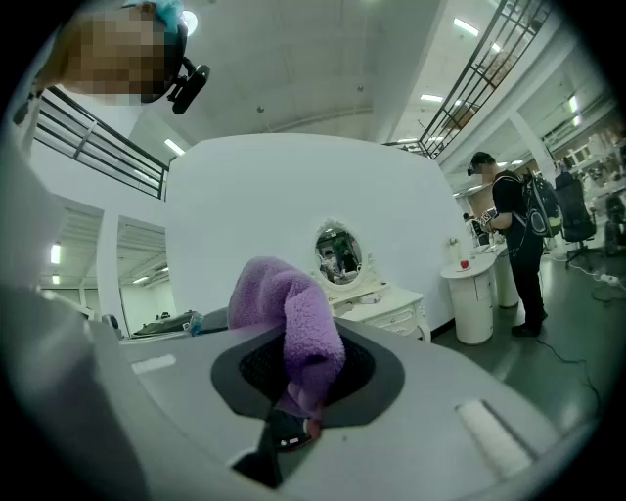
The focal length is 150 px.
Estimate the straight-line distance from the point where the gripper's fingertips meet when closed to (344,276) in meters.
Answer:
1.406

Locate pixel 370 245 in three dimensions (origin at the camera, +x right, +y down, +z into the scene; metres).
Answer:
(0.565, -0.007, 1.419)

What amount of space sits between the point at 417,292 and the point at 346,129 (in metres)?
5.177

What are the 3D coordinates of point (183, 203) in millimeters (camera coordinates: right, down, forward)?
(-1748, -576, 1568)

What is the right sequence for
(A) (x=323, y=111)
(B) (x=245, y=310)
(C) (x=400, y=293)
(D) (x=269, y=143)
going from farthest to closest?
(A) (x=323, y=111), (D) (x=269, y=143), (C) (x=400, y=293), (B) (x=245, y=310)

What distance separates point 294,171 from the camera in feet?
5.149

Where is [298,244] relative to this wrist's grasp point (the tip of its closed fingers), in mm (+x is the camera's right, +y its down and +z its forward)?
(-139, -70, 1347)

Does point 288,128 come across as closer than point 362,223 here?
No

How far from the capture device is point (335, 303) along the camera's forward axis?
1.278m

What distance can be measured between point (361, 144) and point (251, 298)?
2.098m

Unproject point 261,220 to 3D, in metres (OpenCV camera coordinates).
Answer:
(-0.547, -0.266, 1.498)

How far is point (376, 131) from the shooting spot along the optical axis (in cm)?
419.6

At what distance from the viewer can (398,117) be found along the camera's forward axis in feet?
10.675

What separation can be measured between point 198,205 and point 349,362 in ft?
7.097

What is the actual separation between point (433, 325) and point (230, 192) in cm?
280.2

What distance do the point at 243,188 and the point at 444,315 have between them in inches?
108.99

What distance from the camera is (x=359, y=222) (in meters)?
1.454

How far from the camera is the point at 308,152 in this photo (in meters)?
1.607

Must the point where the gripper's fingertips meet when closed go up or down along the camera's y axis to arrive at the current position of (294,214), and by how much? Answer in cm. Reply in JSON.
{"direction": "up", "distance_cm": 37.3}

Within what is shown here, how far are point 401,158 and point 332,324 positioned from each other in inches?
85.71

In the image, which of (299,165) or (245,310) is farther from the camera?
(299,165)

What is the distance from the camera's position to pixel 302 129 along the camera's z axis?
3914 mm

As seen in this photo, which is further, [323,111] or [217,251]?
[323,111]

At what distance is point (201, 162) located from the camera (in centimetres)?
165.7

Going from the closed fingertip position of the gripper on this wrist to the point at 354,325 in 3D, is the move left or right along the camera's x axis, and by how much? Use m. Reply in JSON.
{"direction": "right", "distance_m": 0.034}

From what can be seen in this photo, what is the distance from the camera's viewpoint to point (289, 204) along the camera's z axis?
151.3cm

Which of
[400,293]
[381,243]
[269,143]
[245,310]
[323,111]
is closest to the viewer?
[245,310]
